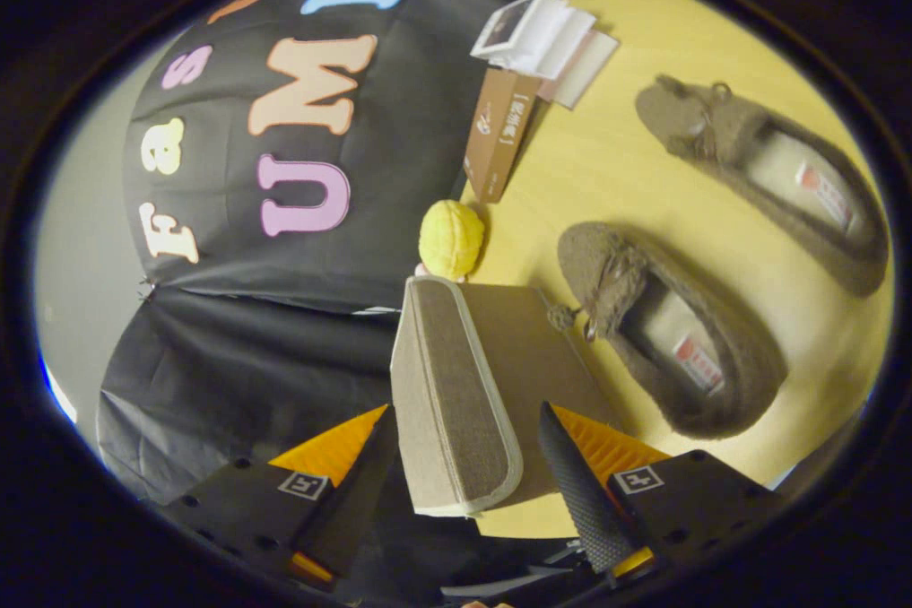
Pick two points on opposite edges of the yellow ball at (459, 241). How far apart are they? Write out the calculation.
Actual size ~ 13.3 cm
Edges: (419, 234), (484, 246)
Size in the image = sqrt((484 - 419)**2 + (246 - 234)**2) = 66 px
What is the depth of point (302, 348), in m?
0.924
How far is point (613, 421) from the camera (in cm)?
22.6
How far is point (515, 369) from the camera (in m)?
0.244
